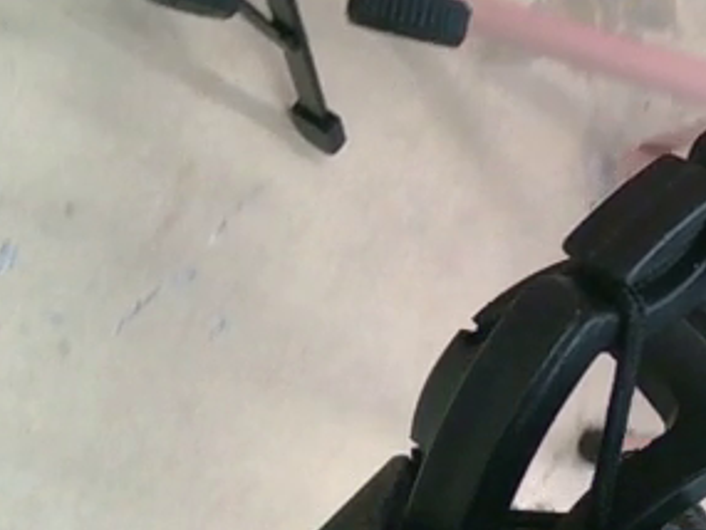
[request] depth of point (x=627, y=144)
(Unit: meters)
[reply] 0.459 m
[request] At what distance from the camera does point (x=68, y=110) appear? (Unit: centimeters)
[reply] 31.9 cm
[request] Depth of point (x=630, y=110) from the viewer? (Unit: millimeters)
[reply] 456 mm
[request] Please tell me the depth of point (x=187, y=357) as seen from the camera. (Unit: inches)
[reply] 14.1 in
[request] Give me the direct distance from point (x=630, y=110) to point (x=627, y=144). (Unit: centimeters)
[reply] 1.5 cm
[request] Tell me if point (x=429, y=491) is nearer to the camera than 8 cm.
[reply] no
